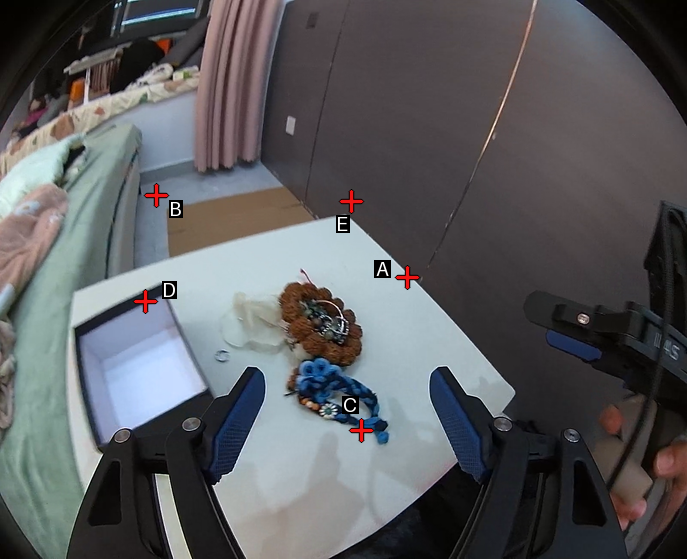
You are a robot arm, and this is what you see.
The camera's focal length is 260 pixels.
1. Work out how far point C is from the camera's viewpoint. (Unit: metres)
0.207m
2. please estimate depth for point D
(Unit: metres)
0.187m
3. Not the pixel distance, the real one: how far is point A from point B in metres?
1.500m
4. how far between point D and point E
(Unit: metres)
0.875m
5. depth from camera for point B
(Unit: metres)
1.132m
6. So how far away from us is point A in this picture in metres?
0.349m
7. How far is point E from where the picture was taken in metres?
0.953m
